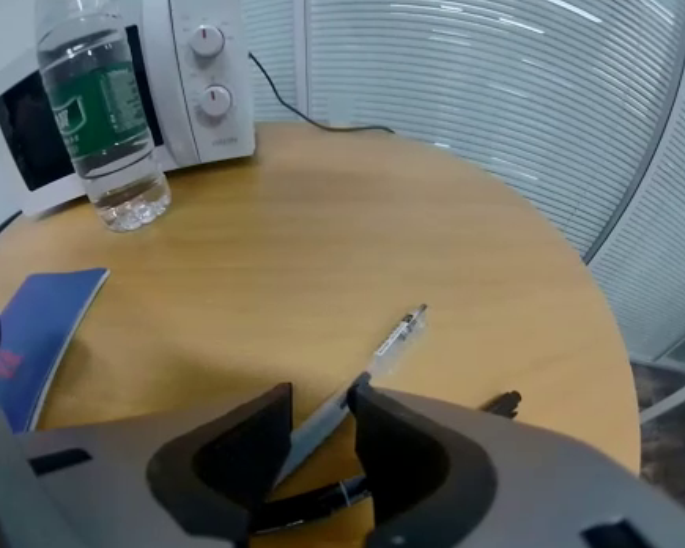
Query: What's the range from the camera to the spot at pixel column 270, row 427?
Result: It's roughly 8.1 centimetres from the lens.
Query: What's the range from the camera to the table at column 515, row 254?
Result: It's roughly 20.0 centimetres from the lens.
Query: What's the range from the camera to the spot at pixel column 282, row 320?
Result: It's roughly 14.2 centimetres from the lens.
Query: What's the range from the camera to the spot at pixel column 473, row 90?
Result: It's roughly 46.8 centimetres from the lens.
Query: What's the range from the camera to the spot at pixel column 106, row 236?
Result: It's roughly 19.2 centimetres from the lens.
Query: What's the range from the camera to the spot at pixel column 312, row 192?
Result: It's roughly 26.1 centimetres from the lens.
